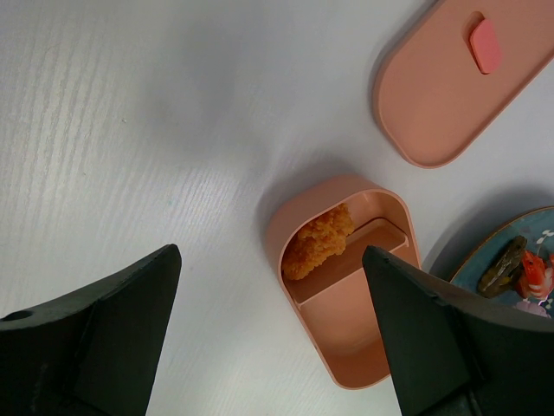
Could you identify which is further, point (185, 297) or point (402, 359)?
point (185, 297)

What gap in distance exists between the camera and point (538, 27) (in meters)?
0.249

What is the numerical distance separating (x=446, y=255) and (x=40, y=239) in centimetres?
33.1

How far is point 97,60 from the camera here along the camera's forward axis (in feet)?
0.583

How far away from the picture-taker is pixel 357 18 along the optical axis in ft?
0.690

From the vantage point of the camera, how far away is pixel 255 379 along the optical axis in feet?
1.019

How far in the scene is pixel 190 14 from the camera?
0.182 metres

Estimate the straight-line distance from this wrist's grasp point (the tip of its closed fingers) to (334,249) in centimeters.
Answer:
8.3

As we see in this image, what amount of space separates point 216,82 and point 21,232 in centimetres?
14.8

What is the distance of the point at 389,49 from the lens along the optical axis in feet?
0.738

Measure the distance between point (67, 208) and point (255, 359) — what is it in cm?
19.7

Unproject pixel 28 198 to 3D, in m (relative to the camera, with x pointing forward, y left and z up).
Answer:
(0.194, 0.145, 0.007)

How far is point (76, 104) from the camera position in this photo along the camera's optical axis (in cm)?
18.3

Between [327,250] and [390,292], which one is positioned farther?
[327,250]

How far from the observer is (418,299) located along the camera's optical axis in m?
0.096

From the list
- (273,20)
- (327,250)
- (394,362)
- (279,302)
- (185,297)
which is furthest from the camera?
(279,302)

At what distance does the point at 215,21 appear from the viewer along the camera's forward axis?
187 mm

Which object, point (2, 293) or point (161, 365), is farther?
point (161, 365)

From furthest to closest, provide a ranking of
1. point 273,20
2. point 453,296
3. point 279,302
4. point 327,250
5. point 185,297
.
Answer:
point 279,302 > point 185,297 > point 327,250 > point 273,20 > point 453,296

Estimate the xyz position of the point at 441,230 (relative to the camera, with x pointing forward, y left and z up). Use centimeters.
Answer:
(30.8, -15.0, -1.8)

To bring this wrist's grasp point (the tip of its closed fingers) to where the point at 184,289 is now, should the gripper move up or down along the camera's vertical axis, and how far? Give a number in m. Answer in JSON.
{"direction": "down", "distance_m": 0.038}

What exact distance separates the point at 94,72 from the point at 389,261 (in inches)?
6.95

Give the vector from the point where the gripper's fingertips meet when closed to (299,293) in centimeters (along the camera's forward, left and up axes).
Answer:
(9.8, -1.7, -4.1)

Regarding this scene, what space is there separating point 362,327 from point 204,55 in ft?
0.875

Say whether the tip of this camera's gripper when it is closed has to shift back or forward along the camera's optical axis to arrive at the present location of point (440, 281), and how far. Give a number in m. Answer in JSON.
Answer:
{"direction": "back", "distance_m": 0.047}

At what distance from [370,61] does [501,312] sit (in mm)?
192

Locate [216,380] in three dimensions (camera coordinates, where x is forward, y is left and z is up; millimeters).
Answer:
(296, 54, -149)
